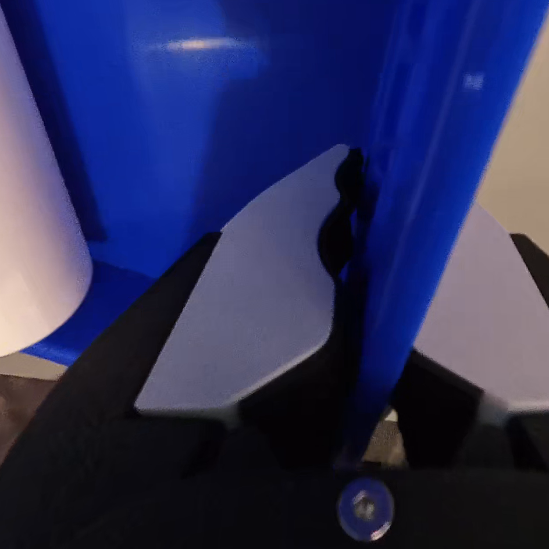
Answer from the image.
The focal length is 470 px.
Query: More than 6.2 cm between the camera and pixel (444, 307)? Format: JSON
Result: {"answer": true}
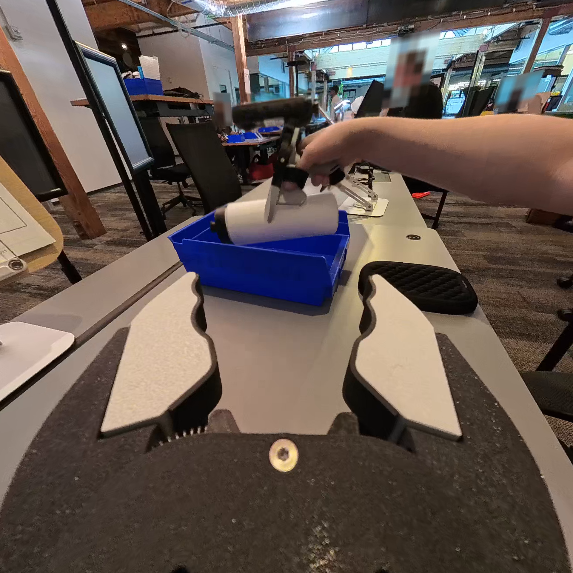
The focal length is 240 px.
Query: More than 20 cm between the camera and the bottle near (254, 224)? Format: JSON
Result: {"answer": true}
